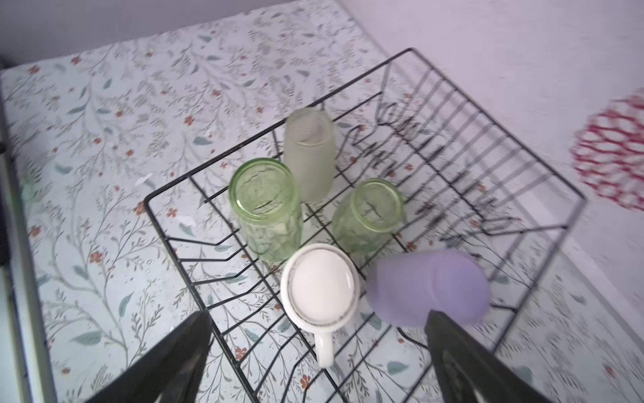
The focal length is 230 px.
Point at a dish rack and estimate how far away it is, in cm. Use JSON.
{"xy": [490, 203], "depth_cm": 42.2}
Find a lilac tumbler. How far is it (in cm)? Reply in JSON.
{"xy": [414, 283], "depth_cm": 20.1}
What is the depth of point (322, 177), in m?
0.302
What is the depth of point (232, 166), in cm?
38.4
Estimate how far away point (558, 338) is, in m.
0.346
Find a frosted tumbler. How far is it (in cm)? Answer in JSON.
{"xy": [309, 141], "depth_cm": 25.5}
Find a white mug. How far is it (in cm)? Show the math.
Pixel: (320, 283)
Opposite edges: (293, 321), (358, 279)
Size in pixels = √((358 − 293)² + (321 − 279)²) = 77 px
Real size ≈ 7.6 cm
Depth = focal length × real size / size in pixels = 230 × 7.6 / 77 = 22.7 cm
